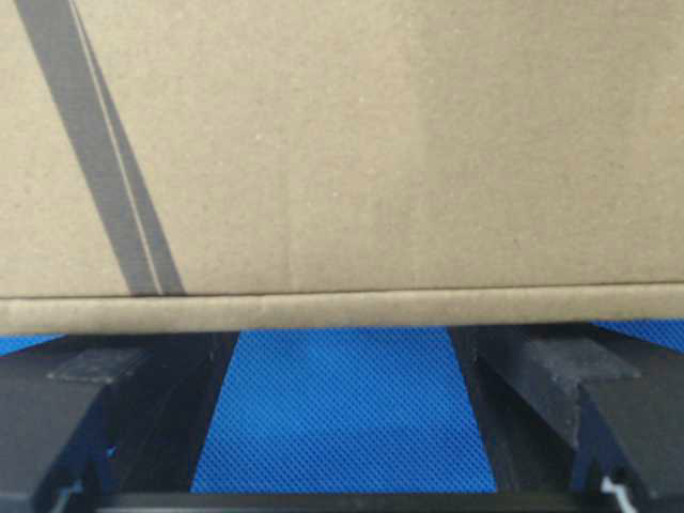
From the viewpoint of this photo, the box located at [374, 160] is 81 millimeters away.
Pixel [302, 353] appears at a camera distance of 185 millimeters.
As far as I can tell, pixel [43, 363] is 92 millimeters from the camera.
As far as I can tell, pixel [164, 304] is 89 millimeters from the camera.
The camera is separated from pixel [86, 277] by 88 millimeters.
Pixel [488, 203] has a depth from the camera of 82 millimeters.
Pixel [203, 191] lies at roughly 83 millimeters from the camera.
The camera is separated from pixel [226, 278] by 84 millimeters.
